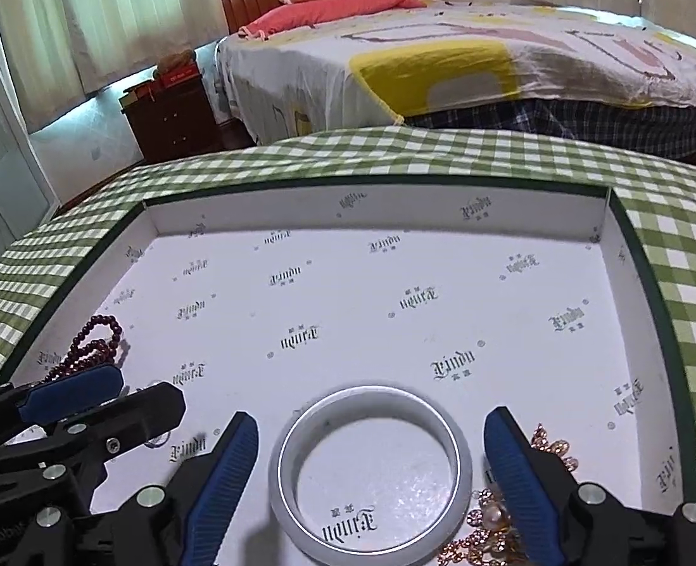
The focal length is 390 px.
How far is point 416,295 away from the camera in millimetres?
186

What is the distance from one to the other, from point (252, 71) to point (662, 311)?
3.555 feet

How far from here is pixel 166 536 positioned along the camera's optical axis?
2.43 inches

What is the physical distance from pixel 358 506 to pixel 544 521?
0.072 meters

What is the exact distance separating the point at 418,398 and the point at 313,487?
5.1 cm

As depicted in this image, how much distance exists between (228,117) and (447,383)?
2.335m

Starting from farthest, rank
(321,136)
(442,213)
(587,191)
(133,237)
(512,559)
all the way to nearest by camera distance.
1. (321,136)
2. (133,237)
3. (442,213)
4. (587,191)
5. (512,559)

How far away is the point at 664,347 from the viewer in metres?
0.103

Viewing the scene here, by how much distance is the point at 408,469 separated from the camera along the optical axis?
0.123m

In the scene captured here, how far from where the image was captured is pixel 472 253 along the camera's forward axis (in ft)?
0.656

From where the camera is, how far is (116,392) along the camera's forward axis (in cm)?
16.7

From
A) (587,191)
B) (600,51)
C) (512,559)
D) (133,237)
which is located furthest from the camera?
(600,51)

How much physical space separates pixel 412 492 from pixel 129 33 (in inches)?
98.94

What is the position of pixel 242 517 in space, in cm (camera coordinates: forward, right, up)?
(12.0, -4.0, -8.5)

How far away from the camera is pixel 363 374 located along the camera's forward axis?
0.158 meters

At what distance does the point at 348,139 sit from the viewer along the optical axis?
1.264 ft

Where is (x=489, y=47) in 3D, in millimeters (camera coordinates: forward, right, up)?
(404, 173, 305)

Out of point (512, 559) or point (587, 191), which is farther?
point (587, 191)

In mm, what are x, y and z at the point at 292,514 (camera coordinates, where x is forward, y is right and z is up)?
(112, -19, -76)

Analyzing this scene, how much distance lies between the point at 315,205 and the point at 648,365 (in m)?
0.199

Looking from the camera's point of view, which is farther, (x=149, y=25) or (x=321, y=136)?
(x=149, y=25)

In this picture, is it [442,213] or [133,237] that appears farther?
[133,237]

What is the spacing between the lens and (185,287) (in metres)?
0.232
